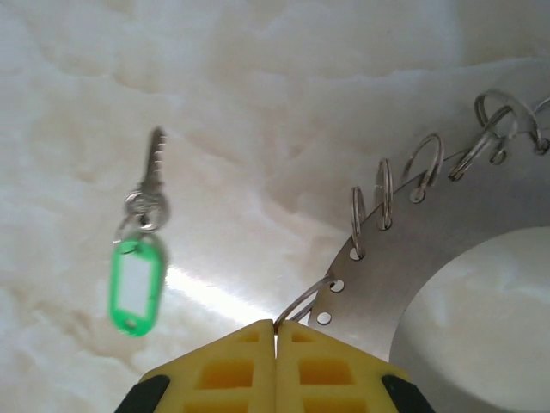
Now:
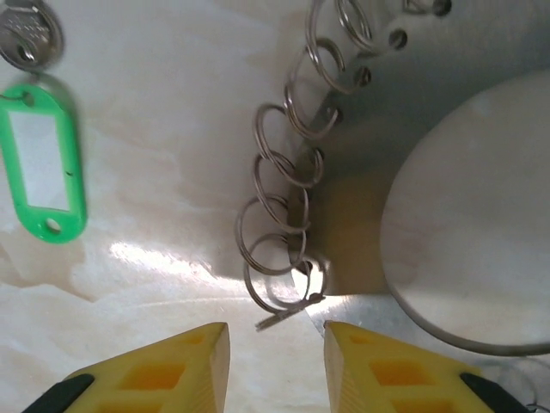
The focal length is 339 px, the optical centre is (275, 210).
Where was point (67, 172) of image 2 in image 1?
[149, 296]
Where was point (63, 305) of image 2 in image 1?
[121, 375]
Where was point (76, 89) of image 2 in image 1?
[168, 247]
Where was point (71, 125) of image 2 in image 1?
[160, 268]
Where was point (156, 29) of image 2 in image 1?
[229, 226]
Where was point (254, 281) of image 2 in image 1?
hidden
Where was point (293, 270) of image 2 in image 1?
hidden
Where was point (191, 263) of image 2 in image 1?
hidden
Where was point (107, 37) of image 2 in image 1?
[196, 222]
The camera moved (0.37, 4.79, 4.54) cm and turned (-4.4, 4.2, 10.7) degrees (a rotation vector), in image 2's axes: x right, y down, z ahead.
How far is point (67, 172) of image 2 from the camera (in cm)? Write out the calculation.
Match in image 1: (149, 296)
Lens distortion: small
Corrected for the turn = (149, 296) rotated by (4.4, -4.2, -10.7) degrees = (139, 295)
Disparity in y = 295 - 172 = 123 px
Pixels from centre = 295 - 210 = 85 px
Depth = (focal length × move down - pixels from centre × move ahead) / disparity = (339 × 4.79 - 85 × 4.54) / 123 = (1623.81 - 385.9) / 123 = 1237.91 / 123 = 10.1 cm
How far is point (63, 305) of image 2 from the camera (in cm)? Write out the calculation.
Match in image 1: (121, 375)
Lens distortion: small
Corrected for the turn = (121, 375) rotated by (4.4, -4.2, -10.7) degrees = (128, 376)
Disparity in y = 376 - 305 = 71 px
Pixels from centre = 376 - 210 = 166 px
Depth = (focal length × move down - pixels from centre × move ahead) / disparity = (339 × 4.79 - 166 × 4.54) / 71 = (1623.81 - 753.64) / 71 = 870.17 / 71 = 12.3 cm
